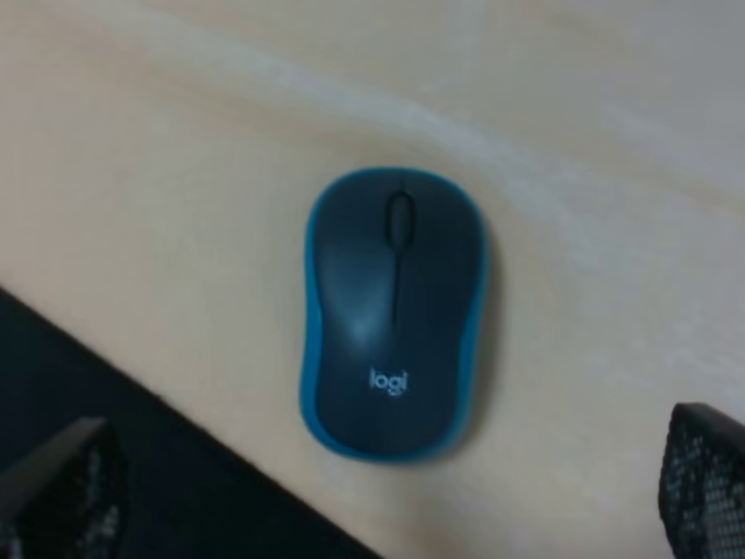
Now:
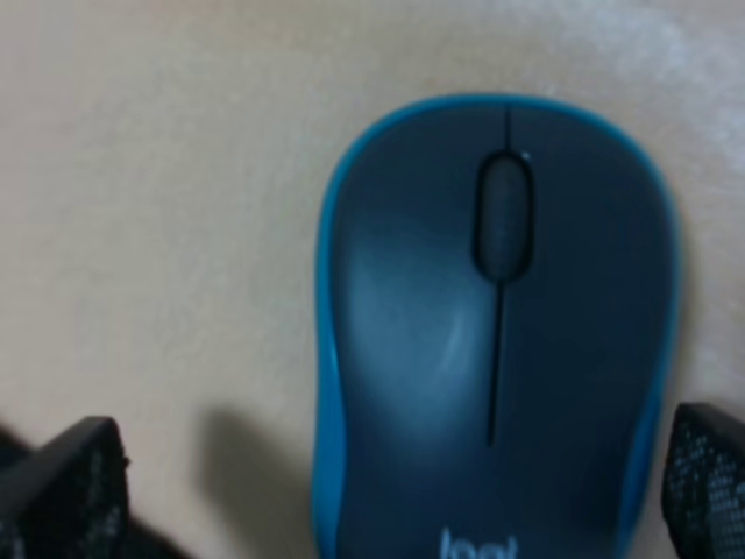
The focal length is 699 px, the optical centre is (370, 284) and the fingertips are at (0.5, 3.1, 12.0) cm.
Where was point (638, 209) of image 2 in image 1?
[462, 218]
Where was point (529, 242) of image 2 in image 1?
[410, 233]
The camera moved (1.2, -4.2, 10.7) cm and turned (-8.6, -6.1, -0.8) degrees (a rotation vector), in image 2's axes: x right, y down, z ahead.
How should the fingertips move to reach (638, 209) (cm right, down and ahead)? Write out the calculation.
Match in image 1: (462, 218)
Lens distortion: small
Without the rotation = (462, 218) rotated by (8.6, 6.1, 0.8) degrees = (544, 109)
Shift in y = 109 - 209 = -100 px
Pixels from centre = 109 - 284 = -175 px
Depth = (focal length * move down - pixels from centre * move ahead) / shift = (699 * (-4.2) - (-175) * 10.7) / (-100) = (-2935.8 - (-1872.5)) / (-100) = -1063.3 / (-100) = 10.6 cm
Right of the camera = (x - centre x) * depth / focal length = (638 - 370) * 10.6 / 699 = 4.1 cm
Down from the camera = (y - centre y) * depth / focal length = (209 - 284) * 10.6 / 699 = -1.1 cm
From the fingertips = (right, down, depth) - fingertips = (4.1, -1.1, 10.6) - (0.5, 3.1, 12.0) = (3.6, -4.2, -1.4) cm
Is that point where the fingertips would close? no
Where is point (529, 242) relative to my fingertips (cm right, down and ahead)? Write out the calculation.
Match in image 1: (410, 233)
Lens distortion: small
Without the rotation = (410, 233) rotated by (8.6, 6.1, 0.8) degrees = (489, 125)
Shift in y = 125 - 242 = -117 px
Pixels from centre = 125 - 284 = -159 px
Depth = (focal length * move down - pixels from centre * move ahead) / shift = (699 * (-4.2) - (-159) * 10.7) / (-117) = (-2935.8 - (-1701.3)) / (-117) = -1234.5 / (-117) = 10.6 cm
Right of the camera = (x - centre x) * depth / focal length = (529 - 370) * 10.6 / 699 = 2.4 cm
Down from the camera = (y - centre y) * depth / focal length = (242 - 284) * 10.6 / 699 = -0.6 cm
From the fingertips = (right, down, depth) - fingertips = (2.4, -0.6, 10.6) - (0.5, 3.1, 12.0) = (1.9, -3.7, -1.4) cm
Is that point where the fingertips would close? no
